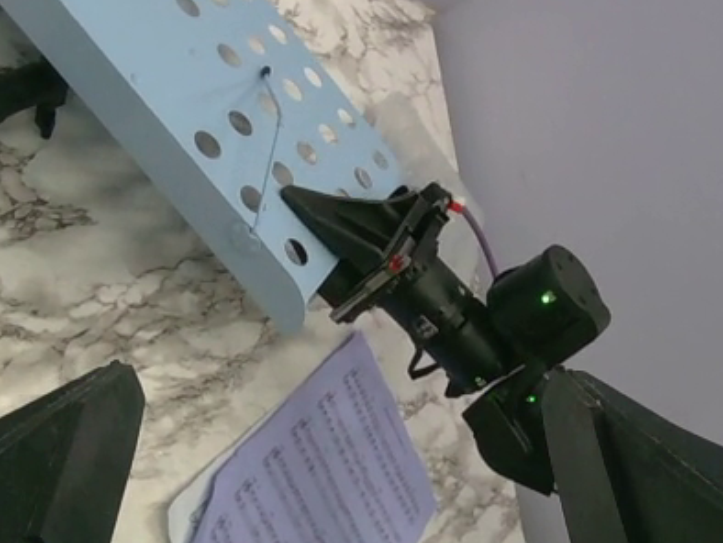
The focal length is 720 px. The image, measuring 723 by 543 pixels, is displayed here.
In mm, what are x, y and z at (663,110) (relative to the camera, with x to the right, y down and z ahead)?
(353, -187, 837)

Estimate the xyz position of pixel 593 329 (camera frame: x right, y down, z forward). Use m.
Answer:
(0.156, 0.039, 0.480)

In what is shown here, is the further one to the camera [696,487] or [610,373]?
[610,373]

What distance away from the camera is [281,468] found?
0.576m

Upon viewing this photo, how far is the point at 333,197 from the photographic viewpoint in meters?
0.499

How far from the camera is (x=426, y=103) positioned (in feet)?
3.004

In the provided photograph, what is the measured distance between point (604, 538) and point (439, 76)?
2.985ft

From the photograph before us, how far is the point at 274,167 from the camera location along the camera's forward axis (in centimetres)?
47.4

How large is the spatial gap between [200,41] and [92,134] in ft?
0.331

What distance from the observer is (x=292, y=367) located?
61.4cm

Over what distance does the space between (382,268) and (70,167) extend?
21.7 centimetres

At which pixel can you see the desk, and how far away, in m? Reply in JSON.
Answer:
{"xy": [147, 10], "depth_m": 0.442}

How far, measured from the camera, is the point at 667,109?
0.835m

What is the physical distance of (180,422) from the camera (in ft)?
1.669

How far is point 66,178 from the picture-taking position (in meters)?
0.476

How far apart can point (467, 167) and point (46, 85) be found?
2.096ft

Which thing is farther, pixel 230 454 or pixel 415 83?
pixel 415 83
